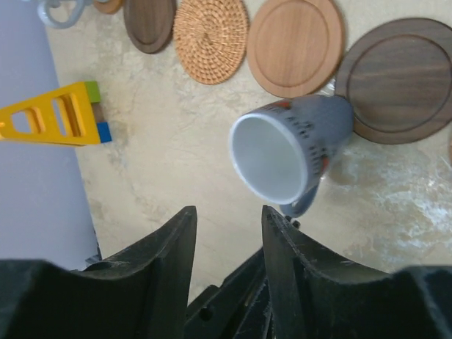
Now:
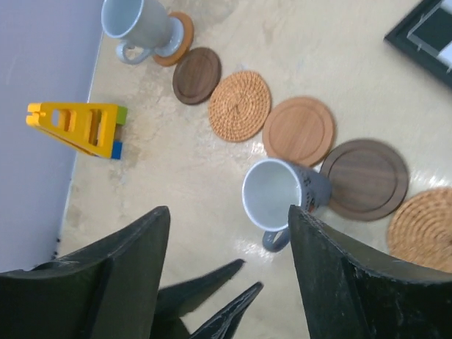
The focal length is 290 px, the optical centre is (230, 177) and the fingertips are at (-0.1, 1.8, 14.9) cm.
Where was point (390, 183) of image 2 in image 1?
[443, 79]
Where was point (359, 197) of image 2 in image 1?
[397, 110]
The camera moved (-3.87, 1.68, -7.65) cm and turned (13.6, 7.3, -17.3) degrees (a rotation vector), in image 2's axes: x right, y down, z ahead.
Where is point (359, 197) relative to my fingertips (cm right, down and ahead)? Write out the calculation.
Match in image 1: (397, 110)
Lens distortion: small
Corrected for the turn = (397, 110) rotated by (-13.6, -7.3, 17.3) degrees = (352, 224)
Shift in y = 224 − 197 = 27 px
Pixels from centre = 224 − 177 = 47 px
Depth = (focal length × move down − pixels from centre × move ahead) ÷ shift = (290 × 1.68 − 47 × (-7.65)) ÷ 27 = (487.2 − (-359.55)) ÷ 27 = 846.75 ÷ 27 = 31.4 cm
Right of the camera ≈ 14.2 cm
Down from the camera ≈ 2.1 cm
Offset = (right, down, depth) − fingertips = (14.2, 2.1, 31.4) − (-0.1, 1.8, 14.9) = (14.3, 0.3, 16.5) cm
Would closing now pinch that exact spot? no
